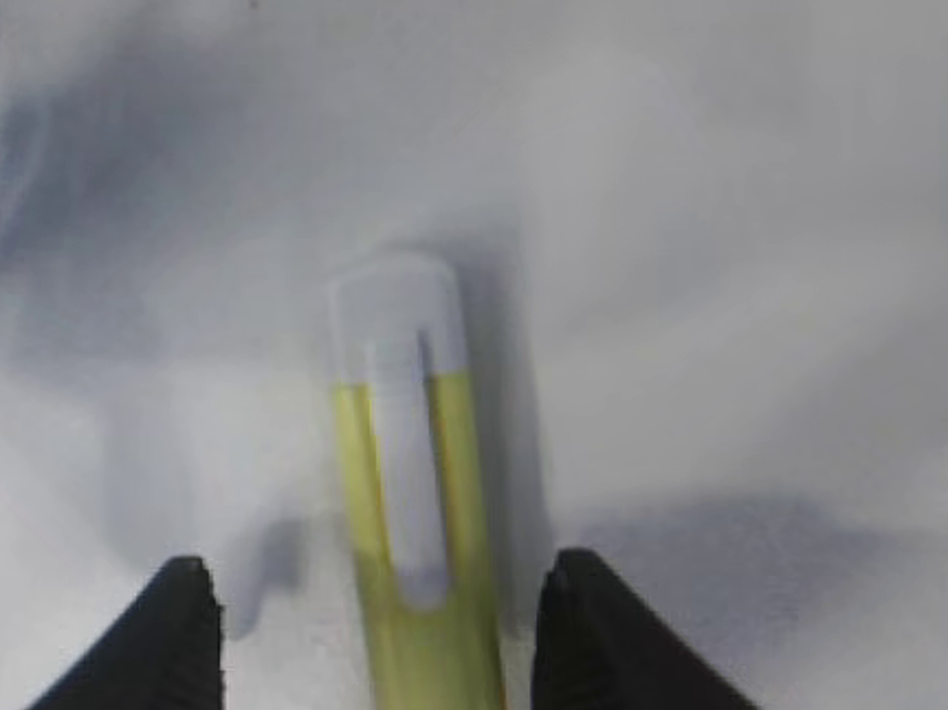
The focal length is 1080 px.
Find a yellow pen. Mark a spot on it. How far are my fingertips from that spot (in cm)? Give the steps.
Where the fingertips would meet: at (369, 584), depth ≈ 12.1 cm
Yellow pen: at (421, 623), depth ≈ 11.8 cm
Forward = object depth − fingertip depth = 11.8 − 12.1 = -0.3 cm
Right of the fingertips ≈ 0.6 cm
Down from the fingertips ≈ 0.4 cm
Straight-line distance = √(forward² + right² + down²) = √((-0.3)² + 0.6² + 0.4²) = 0.8 cm
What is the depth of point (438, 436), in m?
0.12
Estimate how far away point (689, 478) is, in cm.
12.3
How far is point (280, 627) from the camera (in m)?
0.13
